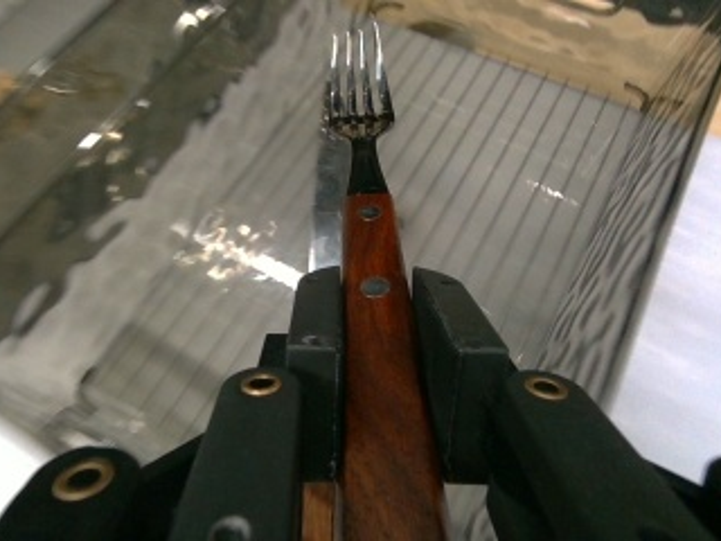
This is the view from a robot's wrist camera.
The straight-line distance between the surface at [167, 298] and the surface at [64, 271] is 4.7 cm.
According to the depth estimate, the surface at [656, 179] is 15.8 cm from the camera.
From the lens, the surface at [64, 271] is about 20.0 cm away.
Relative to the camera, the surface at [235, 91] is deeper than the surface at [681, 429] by 6.1 cm.
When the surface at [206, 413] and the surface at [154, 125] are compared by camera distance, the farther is the surface at [154, 125].
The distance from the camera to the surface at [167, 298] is 20.0 cm.
